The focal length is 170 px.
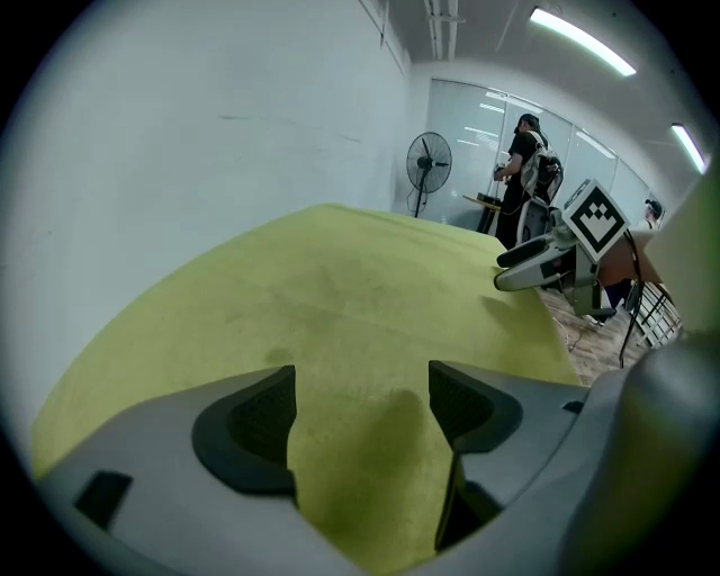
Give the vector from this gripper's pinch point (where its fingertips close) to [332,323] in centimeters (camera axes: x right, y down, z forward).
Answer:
(-3.6, -1.5, 5.0)

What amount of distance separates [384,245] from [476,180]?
102.66 inches

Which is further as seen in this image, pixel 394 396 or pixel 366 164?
pixel 366 164

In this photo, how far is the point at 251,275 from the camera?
0.705ft

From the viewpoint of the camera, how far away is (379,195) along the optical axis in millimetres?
1645

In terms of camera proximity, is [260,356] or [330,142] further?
[330,142]

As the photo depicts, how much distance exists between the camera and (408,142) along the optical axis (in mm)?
1895

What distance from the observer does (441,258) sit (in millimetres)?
280

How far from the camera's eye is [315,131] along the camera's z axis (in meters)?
0.585

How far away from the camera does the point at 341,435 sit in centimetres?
8.6

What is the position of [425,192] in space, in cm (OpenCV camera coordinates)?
(85.7, -121.9, 201.6)

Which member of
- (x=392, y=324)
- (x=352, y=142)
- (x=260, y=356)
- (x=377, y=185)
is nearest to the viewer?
(x=260, y=356)

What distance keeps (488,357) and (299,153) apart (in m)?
0.832

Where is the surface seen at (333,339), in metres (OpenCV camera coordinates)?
(-0.025, 0.049, 0.146)

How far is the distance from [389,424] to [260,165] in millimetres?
690

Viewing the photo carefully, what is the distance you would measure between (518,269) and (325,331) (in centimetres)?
23.4

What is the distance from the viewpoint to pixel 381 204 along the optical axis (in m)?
1.805

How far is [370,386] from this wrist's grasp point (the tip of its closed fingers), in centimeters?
2.3

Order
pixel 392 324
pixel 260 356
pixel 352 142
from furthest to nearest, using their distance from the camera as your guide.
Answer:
pixel 352 142 > pixel 392 324 > pixel 260 356

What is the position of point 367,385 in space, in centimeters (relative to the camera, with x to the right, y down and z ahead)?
(0.4, 7.5, 11.5)

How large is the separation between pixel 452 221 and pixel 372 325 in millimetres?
2729

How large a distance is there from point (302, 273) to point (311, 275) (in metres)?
0.013

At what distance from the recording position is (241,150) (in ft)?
1.173

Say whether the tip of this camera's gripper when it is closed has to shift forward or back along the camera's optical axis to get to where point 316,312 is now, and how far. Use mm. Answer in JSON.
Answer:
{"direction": "forward", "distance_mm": 61}

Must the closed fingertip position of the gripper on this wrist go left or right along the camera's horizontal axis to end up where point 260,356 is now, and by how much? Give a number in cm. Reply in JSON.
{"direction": "left", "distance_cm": 9.4}

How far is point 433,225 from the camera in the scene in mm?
435
